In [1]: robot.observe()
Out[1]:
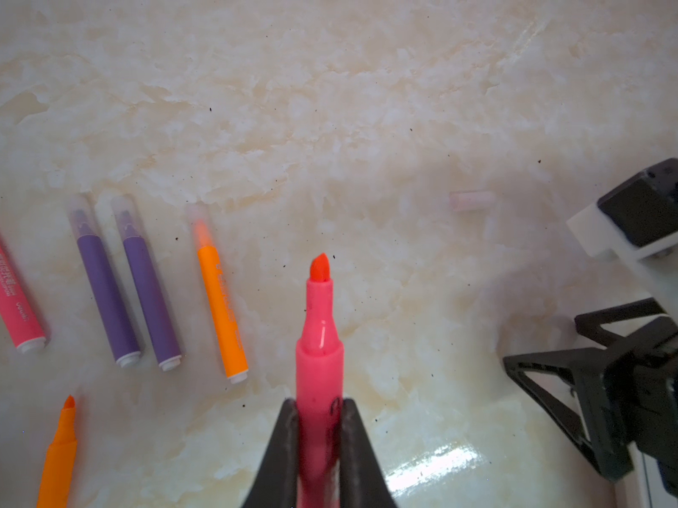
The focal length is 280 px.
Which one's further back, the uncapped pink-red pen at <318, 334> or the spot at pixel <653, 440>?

The spot at pixel <653, 440>.

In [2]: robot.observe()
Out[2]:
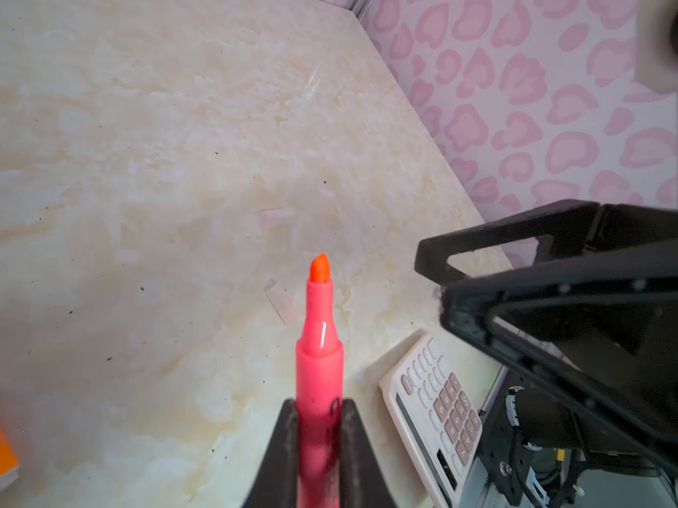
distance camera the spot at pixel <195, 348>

21.3 cm.

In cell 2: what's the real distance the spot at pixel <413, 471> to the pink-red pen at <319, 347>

27.6 cm.

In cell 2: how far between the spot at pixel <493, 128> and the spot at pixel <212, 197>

58.1 cm.

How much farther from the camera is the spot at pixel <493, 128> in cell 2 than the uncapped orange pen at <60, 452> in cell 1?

43.9 cm.

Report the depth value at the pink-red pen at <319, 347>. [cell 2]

8.2 cm.

